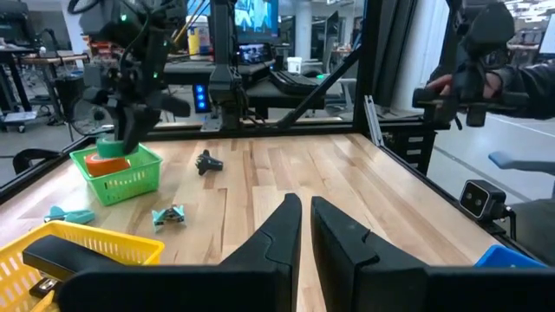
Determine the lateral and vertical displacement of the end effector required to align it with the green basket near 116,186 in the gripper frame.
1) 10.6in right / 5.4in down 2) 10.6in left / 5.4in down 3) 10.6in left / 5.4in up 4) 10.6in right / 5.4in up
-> 2
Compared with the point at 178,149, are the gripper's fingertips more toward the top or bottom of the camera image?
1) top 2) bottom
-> 2
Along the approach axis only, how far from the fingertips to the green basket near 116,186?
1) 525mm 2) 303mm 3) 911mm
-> 2
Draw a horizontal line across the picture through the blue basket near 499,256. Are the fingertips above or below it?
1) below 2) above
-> 2
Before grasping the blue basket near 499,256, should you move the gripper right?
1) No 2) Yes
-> 2
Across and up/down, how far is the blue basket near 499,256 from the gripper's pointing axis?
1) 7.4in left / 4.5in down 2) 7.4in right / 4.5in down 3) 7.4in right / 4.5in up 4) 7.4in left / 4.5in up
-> 2
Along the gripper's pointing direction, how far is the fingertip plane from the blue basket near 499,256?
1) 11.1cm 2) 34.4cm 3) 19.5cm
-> 1
